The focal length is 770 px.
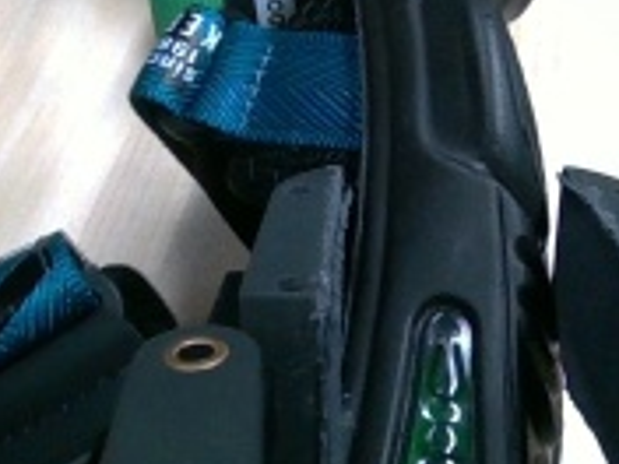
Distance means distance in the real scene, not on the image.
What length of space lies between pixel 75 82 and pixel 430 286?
0.14m

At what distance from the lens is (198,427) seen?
63mm

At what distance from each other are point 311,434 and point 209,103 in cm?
5.7

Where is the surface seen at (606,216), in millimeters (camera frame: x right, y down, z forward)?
(34, -2, 84)

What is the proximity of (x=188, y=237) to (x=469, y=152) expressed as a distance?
9.4 cm

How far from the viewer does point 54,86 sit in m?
0.19

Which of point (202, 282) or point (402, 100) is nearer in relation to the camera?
point (402, 100)

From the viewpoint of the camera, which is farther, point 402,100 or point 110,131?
point 110,131

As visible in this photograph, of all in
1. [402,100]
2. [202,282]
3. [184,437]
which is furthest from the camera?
[202,282]

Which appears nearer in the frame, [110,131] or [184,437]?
[184,437]

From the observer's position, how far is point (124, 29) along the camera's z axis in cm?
20.6

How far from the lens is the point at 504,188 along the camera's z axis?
93mm

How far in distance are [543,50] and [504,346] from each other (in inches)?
6.29

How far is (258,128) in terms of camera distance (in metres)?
0.11

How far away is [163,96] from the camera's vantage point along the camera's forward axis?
0.12 m

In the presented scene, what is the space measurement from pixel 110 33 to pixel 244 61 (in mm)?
96

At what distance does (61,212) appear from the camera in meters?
0.17

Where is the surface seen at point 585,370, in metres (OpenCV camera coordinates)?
(0.032, 0.016, 0.086)

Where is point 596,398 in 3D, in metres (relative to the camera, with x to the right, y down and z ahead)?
(0.032, 0.019, 0.083)

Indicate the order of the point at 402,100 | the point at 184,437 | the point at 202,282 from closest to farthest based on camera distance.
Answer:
the point at 184,437 → the point at 402,100 → the point at 202,282

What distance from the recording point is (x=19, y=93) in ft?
0.63

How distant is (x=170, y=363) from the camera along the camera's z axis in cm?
7.0
